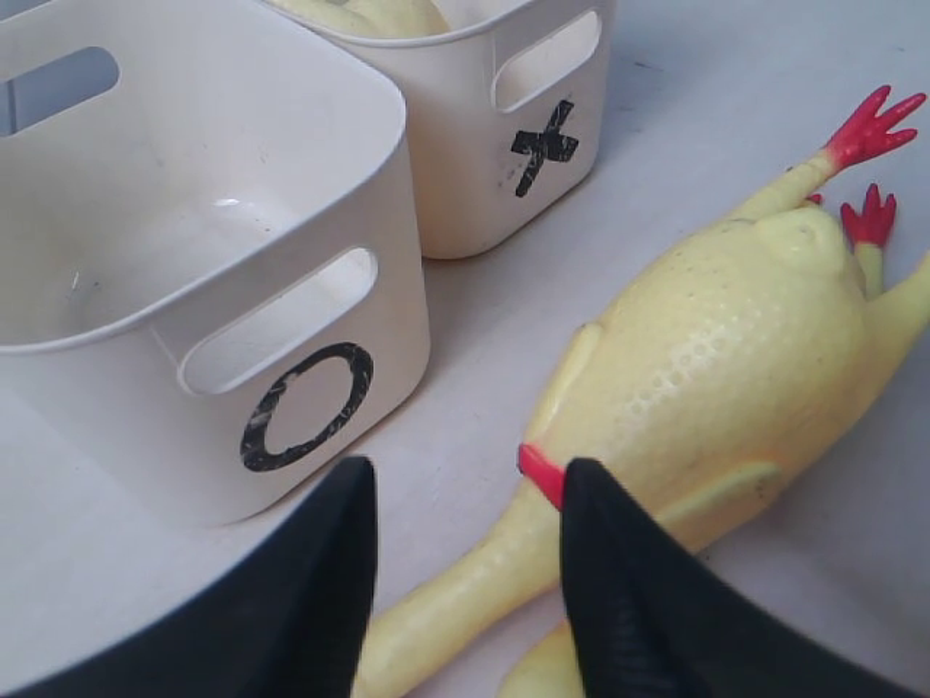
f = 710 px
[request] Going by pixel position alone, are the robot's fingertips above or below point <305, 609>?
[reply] The robot's fingertips appear above point <305, 609> in the image.
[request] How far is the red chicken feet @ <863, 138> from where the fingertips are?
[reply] Around 264 millimeters to the red chicken feet @ <863, 138>.
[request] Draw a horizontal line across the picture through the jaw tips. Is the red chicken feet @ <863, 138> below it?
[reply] No.
